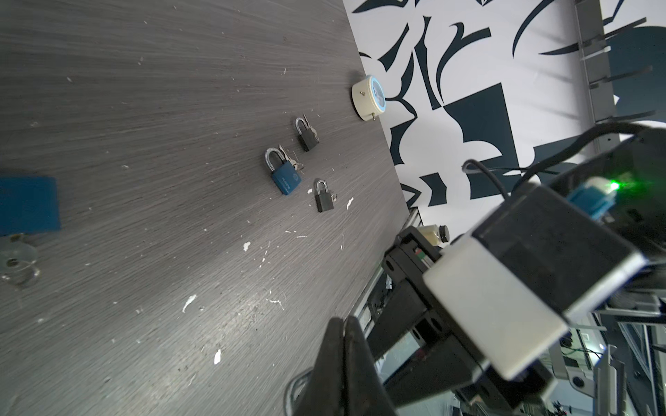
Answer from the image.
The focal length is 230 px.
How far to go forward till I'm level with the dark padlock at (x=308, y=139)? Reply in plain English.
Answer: It's 0.328 metres.
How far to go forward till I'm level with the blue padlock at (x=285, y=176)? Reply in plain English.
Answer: It's 0.247 metres.
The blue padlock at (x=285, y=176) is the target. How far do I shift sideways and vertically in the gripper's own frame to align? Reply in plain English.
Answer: Move the gripper 0.075 metres to the left and 0.034 metres down.
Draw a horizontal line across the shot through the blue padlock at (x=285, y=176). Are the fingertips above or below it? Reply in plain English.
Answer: The fingertips appear below the blue padlock at (x=285, y=176) in the shot.
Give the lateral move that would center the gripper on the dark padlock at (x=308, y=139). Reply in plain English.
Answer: Should be 0.049 metres to the left.
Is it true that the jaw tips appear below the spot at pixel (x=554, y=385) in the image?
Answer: No.
